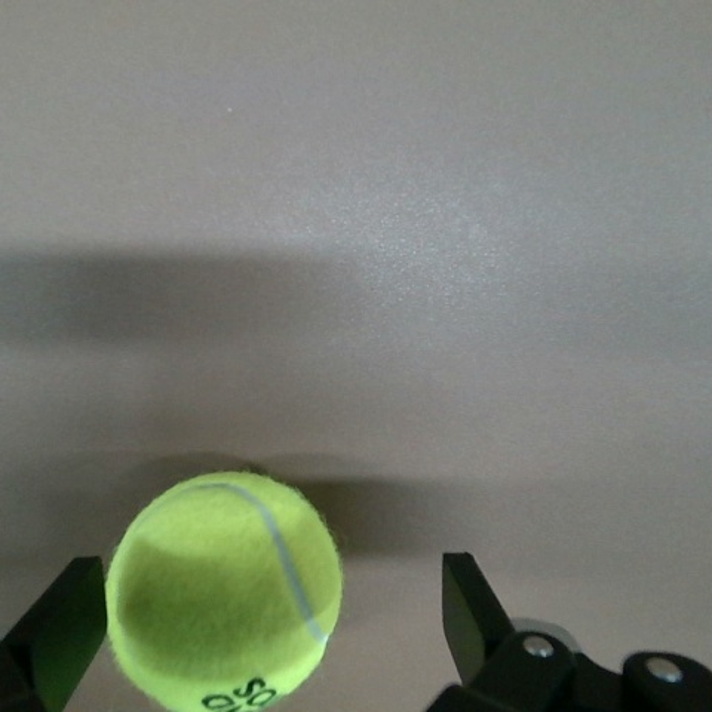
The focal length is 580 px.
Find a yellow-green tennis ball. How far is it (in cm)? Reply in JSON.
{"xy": [224, 574], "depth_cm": 14.6}
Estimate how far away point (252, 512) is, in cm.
15.8
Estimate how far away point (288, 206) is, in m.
0.186
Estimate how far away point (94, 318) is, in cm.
18.7
